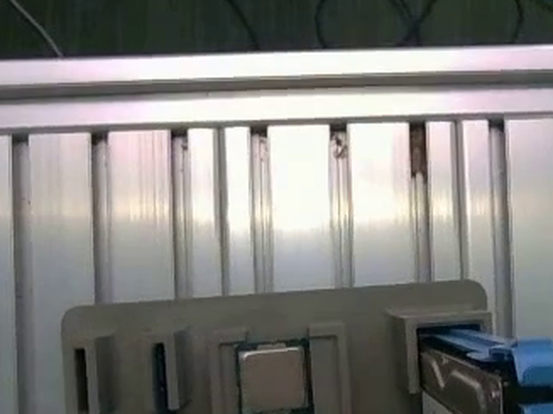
### pixel column 548, row 348 vs the chip @ column 269, row 379, which is further away
That would be the chip @ column 269, row 379.

### If you stretched a string from pixel column 399, row 227 straight to the chip @ column 269, row 379, how long would it be, in centimetres?
Somewhere around 9.9 cm.

### What's the depth to pixel column 435, row 59, in centimetres?
Pixel column 435, row 59 sits about 34.3 cm away.

### Work out how far pixel column 229, row 134 is from pixel column 39, row 190. Report lengths in centimetres.
9.9 cm or so.

### Estimate the camera's range to pixel column 506, row 328. Report lengths in centimetres.
Around 32.8 cm.

### What's the camera depth reading for pixel column 399, row 227, in centimetres?
Pixel column 399, row 227 sits about 33.4 cm away.

### Give the depth of pixel column 39, row 190 relative to the camera. Report lengths in centimetres.
34.4 cm or so.

